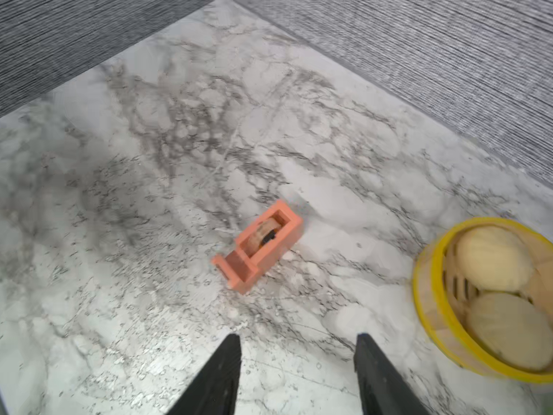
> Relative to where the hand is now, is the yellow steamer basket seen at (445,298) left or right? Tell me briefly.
It's right for the yellow steamer basket.
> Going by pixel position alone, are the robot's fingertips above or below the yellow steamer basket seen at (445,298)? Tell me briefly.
In the frame, the robot's fingertips are below the yellow steamer basket seen at (445,298).
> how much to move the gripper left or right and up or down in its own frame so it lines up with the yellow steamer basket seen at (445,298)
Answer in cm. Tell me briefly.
Shift 15.9 cm right and 11.3 cm down.
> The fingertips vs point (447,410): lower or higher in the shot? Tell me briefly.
The fingertips are higher in the shot.
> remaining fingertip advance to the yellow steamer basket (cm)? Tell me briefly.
14.0 cm ahead.
